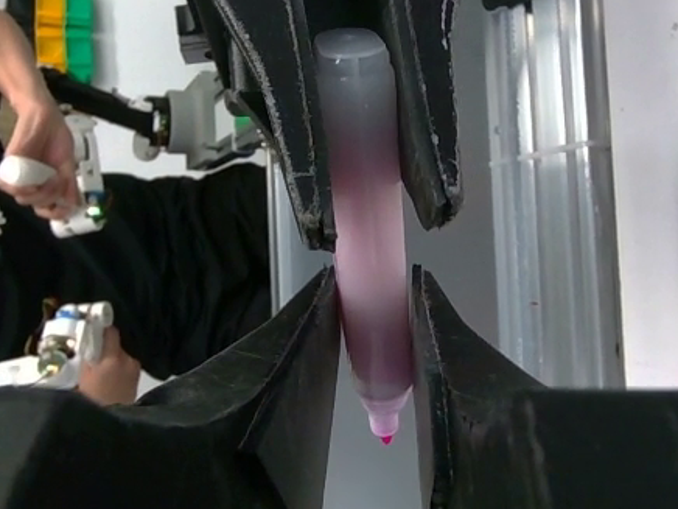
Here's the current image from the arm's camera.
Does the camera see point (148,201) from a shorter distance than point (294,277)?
No.

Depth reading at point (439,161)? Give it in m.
0.09

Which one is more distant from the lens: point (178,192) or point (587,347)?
point (178,192)

